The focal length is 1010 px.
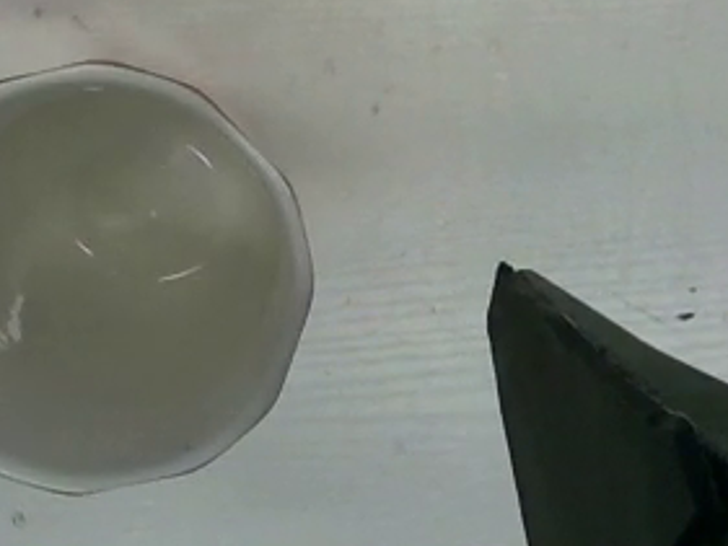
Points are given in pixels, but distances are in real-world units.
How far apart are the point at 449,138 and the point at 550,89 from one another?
3.3 cm

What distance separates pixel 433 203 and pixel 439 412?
0.064m

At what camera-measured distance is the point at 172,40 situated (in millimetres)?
285

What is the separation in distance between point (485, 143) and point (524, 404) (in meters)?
0.169

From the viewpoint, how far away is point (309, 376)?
30.9cm

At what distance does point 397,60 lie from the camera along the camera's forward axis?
292mm

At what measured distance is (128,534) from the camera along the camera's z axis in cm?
31.4

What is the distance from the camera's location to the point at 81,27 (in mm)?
281

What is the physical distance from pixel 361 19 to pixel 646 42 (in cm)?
8.4

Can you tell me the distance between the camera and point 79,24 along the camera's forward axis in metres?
0.281

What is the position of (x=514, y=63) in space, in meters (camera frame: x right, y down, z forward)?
(0.044, -0.062, 0.296)

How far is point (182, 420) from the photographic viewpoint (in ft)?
0.654

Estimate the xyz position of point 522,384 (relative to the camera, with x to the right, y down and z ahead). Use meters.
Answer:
(0.021, 0.015, 0.142)

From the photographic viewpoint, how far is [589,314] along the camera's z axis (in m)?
0.134

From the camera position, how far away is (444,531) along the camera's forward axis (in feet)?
1.061

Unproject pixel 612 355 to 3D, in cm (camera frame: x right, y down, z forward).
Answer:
(2.7, 0.9, 11.7)

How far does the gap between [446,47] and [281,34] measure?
0.048m

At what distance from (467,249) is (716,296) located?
77 millimetres
